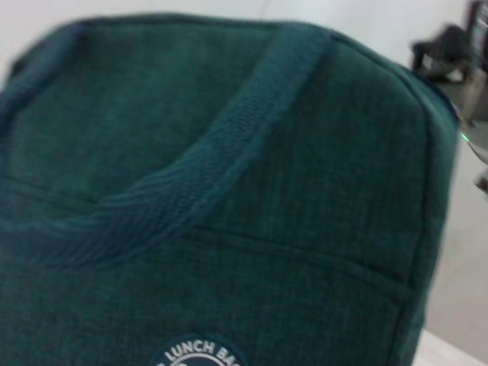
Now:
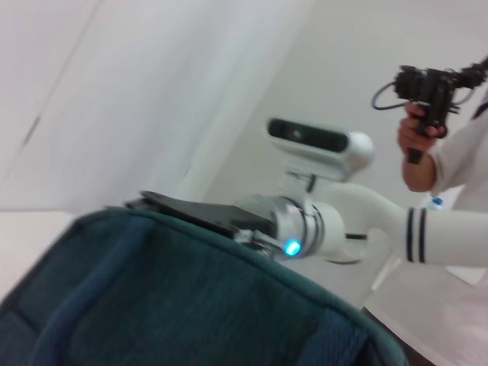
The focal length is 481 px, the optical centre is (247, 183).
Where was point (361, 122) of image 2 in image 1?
out of view
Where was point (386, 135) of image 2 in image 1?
out of view
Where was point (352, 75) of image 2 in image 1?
out of view
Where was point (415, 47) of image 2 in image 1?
out of view
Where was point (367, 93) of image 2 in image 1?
out of view
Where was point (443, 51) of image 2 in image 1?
out of view
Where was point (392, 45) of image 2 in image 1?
out of view
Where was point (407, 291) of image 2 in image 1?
out of view
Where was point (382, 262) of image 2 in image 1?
out of view
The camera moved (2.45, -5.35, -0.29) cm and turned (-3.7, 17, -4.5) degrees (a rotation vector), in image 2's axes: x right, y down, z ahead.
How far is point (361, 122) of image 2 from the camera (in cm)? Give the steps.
Same point in image 1: out of view, so can't triangulate
Estimated depth ~ 164.2 cm
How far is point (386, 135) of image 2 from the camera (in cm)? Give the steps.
Same point in image 1: out of view, so can't triangulate
Estimated depth ~ 163.3 cm
